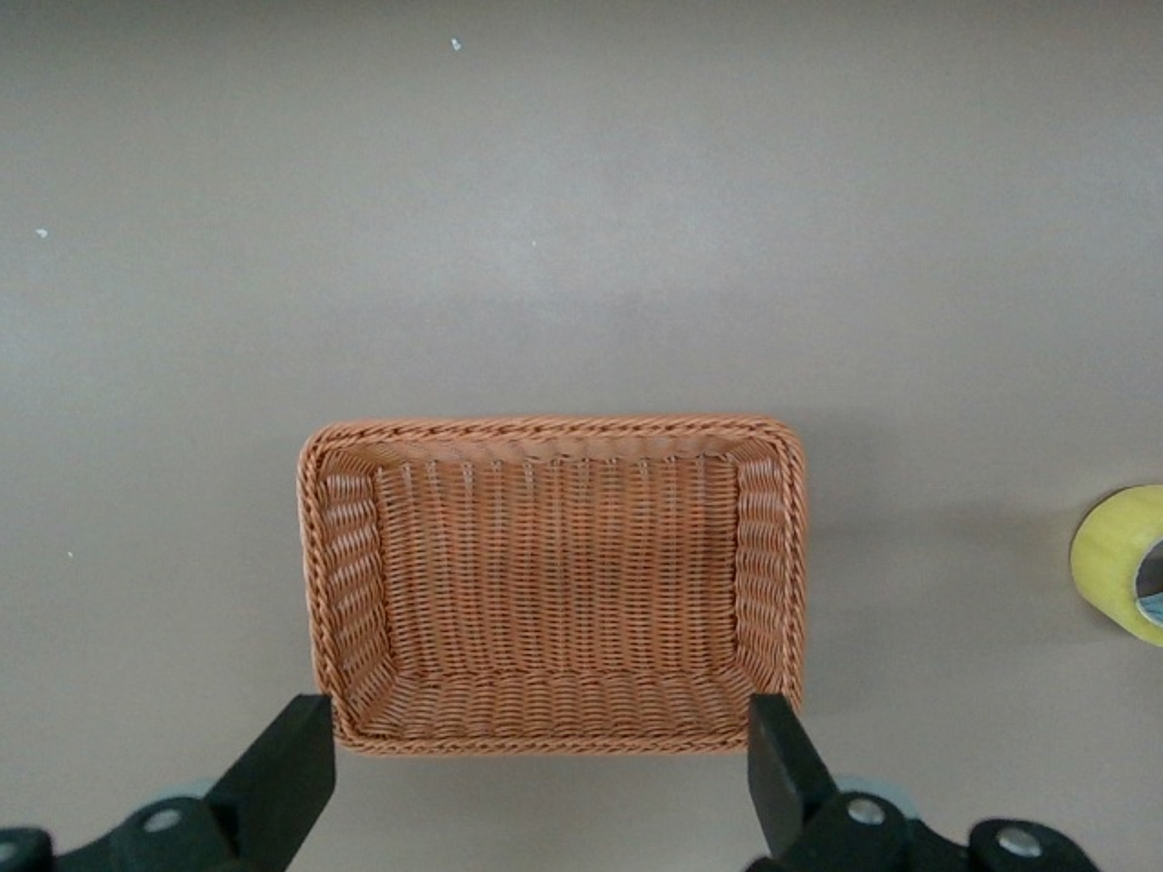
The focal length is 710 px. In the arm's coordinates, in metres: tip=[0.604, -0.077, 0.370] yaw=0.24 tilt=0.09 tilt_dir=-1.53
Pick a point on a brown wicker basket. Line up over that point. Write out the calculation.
Brown wicker basket: at (546, 436)
Spot straight below the gripper: (581, 446)
Gap right in the picture ~ -0.023 m
Gap up in the picture ~ 0.012 m
Picture right, in the arm's axes = (cos(yaw), sin(yaw)) = (cos(0.24), sin(0.24)) = (0.971, 0.238)
Picture up, in the arm's axes = (-sin(yaw), cos(yaw)) = (-0.238, 0.971)
Move = gap right * picture right + gap up * picture up = -0.023 * (0.971, 0.238) + 0.012 * (-0.238, 0.971) = (-0.025, 0.006) m
Target = tip + move = (0.604, -0.077) + (-0.025, 0.006) = (0.579, -0.071) m
Distance to move = sqrt((-0.025)**2 + 0.006**2) = 0.026 m
Lined up before moving (within 0.02 m)? 0.026 >= 0.02, so no
